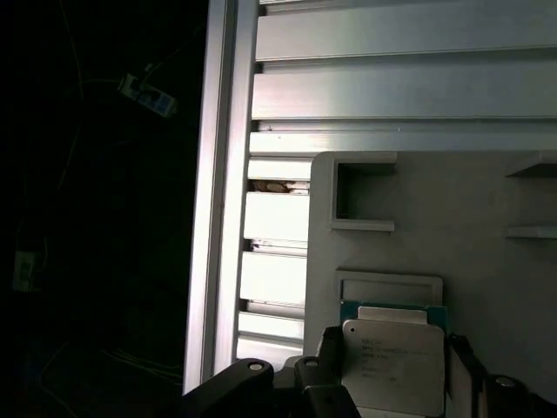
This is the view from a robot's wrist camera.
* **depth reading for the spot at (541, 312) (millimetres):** 177
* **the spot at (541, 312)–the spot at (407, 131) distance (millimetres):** 120
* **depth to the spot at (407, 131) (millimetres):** 203
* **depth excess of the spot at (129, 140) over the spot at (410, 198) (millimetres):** 938
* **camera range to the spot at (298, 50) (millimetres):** 220
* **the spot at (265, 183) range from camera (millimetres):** 225
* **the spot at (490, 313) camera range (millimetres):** 182
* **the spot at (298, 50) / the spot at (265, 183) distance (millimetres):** 88
